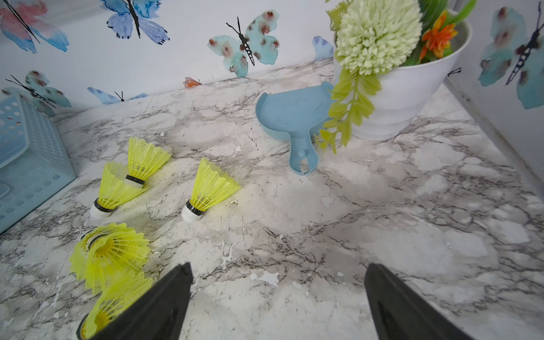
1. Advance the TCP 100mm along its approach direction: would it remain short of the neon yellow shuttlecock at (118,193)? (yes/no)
yes
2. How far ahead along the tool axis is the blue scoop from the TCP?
280mm
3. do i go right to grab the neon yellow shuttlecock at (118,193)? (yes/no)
no
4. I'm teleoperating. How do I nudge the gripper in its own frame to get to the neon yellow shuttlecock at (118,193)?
left 226mm / down 64mm / forward 167mm
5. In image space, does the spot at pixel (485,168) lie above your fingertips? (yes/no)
yes
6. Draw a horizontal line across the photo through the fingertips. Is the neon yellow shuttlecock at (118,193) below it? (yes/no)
no
